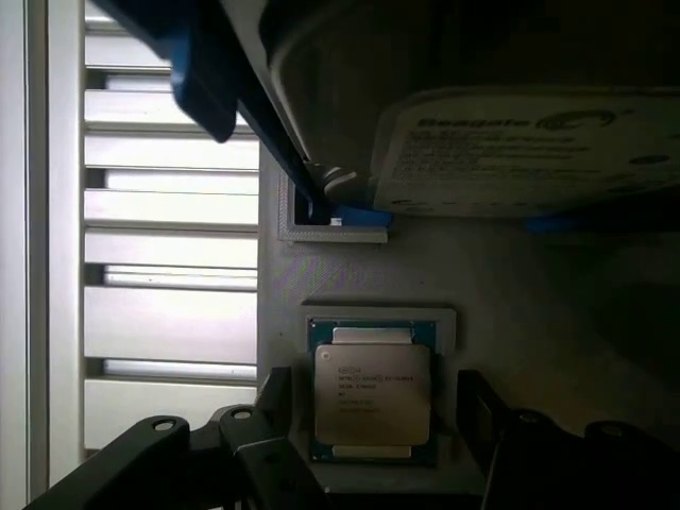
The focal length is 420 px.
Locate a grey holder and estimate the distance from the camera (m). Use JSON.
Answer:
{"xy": [342, 236], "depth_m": 0.124}

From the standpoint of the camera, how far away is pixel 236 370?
174 millimetres

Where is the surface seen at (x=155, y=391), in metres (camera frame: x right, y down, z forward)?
(-0.078, 0.056, 0.176)

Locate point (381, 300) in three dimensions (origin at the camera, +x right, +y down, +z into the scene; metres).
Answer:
(0.017, 0.016, 0.162)

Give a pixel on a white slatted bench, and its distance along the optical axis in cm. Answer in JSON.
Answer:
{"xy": [169, 319], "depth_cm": 17.4}

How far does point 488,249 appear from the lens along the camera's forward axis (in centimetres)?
16.0

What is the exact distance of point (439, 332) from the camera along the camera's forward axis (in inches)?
6.02

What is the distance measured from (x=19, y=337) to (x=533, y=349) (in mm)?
211

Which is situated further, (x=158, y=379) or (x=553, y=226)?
(x=158, y=379)

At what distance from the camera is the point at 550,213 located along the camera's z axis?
135mm

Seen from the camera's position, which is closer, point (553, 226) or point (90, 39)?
point (553, 226)

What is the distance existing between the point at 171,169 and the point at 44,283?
0.075 meters

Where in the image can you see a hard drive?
[521, 137]

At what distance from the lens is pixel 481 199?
10.7cm

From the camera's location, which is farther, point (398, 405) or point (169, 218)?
point (169, 218)

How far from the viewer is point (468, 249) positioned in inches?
6.32

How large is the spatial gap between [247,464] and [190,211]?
11.8 cm

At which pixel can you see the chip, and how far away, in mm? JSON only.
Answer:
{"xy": [372, 393], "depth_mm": 151}

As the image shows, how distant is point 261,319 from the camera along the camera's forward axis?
16.5cm

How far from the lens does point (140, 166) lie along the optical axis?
0.171 metres

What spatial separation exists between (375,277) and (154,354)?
0.098 m
